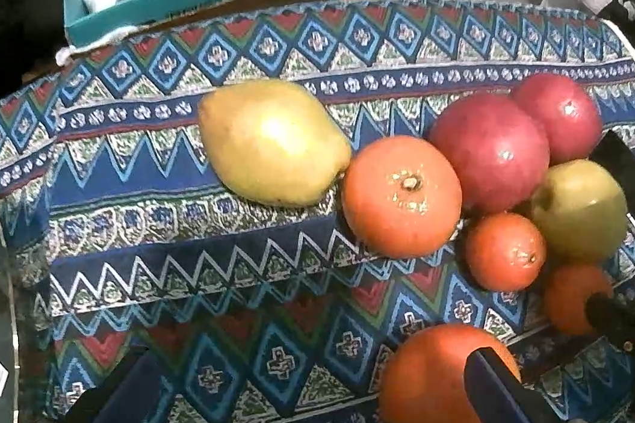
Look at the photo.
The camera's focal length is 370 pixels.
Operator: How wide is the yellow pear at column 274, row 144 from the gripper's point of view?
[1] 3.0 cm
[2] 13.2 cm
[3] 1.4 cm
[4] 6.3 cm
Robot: 4
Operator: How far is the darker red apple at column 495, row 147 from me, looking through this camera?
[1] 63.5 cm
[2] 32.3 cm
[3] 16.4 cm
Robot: 3
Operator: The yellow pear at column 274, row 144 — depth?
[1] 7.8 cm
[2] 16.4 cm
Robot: 2
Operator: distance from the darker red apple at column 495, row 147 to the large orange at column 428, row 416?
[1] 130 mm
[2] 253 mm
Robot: 1
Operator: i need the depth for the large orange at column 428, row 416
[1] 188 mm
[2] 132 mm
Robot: 2
